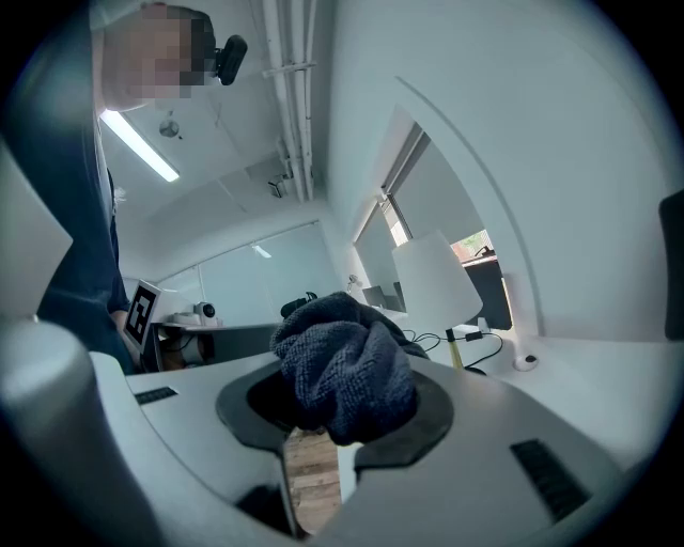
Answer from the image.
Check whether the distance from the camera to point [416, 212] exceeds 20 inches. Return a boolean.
True
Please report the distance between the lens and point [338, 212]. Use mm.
Approx. 2317 millimeters.
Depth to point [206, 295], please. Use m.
Approx. 2.318 meters.
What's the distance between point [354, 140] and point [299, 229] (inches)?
Approx. 71.7 inches.
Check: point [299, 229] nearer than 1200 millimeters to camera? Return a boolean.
False
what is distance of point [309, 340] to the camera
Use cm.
Approx. 6.7 centimeters.
